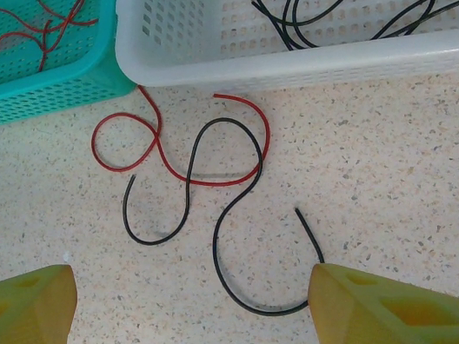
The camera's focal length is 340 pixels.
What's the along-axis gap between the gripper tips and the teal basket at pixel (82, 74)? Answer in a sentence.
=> The fingertips would draw level with the teal basket at pixel (82, 74) after a forward move of 7.2 in.
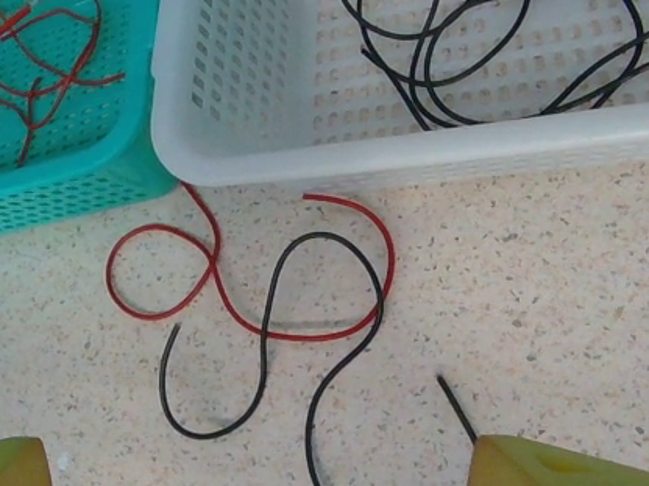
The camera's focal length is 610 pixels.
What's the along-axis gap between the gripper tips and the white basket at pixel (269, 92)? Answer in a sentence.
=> The fingertips would draw level with the white basket at pixel (269, 92) after a forward move of 11.2 in.
